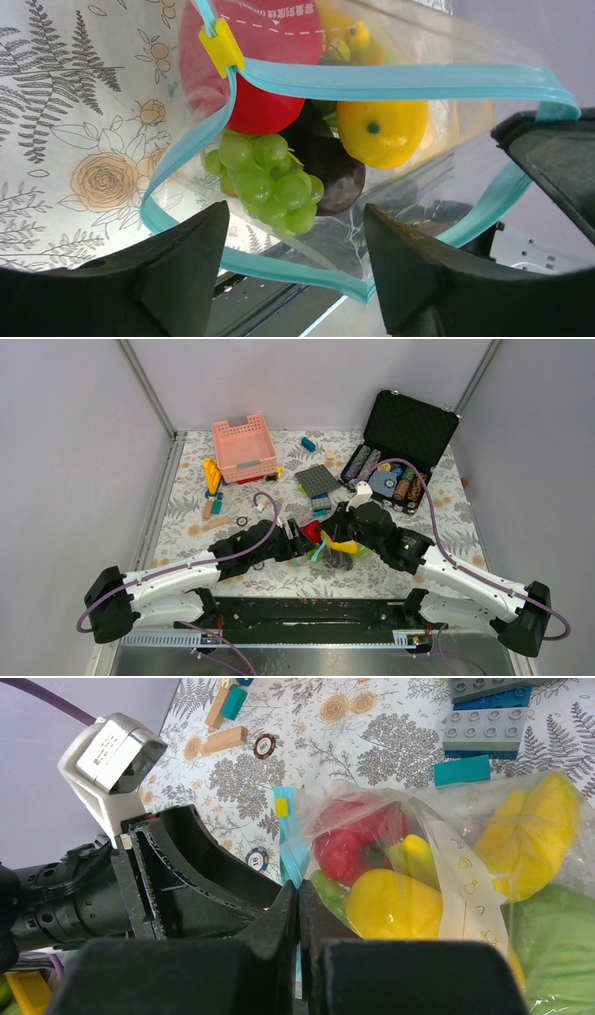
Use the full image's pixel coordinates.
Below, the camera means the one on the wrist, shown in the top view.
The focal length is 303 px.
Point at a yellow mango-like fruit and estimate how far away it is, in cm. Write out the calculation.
Position in the image: (383, 123)
Edge pixels: (339, 135), (424, 135)
Size in pixels = 424 − 339 = 85 px
Real size ≈ 4.6 cm
Distance from the camera = focal length × real size ÷ size in pixels = 303 × 4.6 ÷ 85 = 16.4 cm
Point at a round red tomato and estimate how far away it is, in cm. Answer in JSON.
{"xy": [259, 105], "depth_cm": 13.8}
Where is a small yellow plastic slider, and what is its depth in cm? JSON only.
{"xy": [221, 46], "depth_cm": 10.5}
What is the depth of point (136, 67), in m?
0.207
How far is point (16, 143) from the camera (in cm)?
16.9
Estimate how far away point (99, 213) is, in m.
0.202
